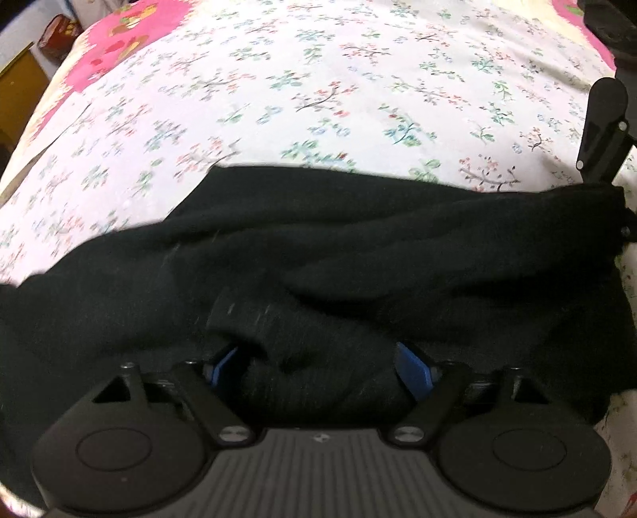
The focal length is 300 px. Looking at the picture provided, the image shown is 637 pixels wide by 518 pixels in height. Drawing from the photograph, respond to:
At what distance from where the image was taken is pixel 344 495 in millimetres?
42

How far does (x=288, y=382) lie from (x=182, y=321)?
0.221 ft

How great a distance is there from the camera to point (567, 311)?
0.121 metres

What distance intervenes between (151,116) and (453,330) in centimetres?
32.1

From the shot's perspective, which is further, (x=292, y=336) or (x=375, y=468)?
(x=292, y=336)

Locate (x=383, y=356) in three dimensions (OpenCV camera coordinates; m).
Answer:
(0.028, 0.036, 0.129)

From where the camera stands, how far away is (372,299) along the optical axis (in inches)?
5.33

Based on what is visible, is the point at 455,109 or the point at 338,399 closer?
the point at 338,399

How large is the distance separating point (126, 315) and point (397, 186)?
17.9 cm

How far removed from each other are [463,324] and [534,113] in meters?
0.276

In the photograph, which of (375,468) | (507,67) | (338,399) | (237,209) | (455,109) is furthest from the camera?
(507,67)

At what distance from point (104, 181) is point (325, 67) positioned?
0.785ft

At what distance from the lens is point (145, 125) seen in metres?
0.231

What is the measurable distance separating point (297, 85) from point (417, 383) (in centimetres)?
25.7

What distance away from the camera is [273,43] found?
0.266 meters

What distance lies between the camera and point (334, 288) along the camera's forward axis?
13.6 centimetres

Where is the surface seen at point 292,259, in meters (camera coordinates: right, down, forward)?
(-0.014, -0.008, 0.144)

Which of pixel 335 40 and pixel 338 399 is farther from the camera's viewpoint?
pixel 335 40

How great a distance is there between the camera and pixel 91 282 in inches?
6.27

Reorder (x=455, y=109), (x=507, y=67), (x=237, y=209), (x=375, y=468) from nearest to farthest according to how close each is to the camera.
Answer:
1. (x=375, y=468)
2. (x=237, y=209)
3. (x=455, y=109)
4. (x=507, y=67)

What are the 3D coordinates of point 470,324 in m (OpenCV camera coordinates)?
(0.075, 0.024, 0.133)

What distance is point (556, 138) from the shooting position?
209 mm

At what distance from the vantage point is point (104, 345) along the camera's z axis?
14.1 cm
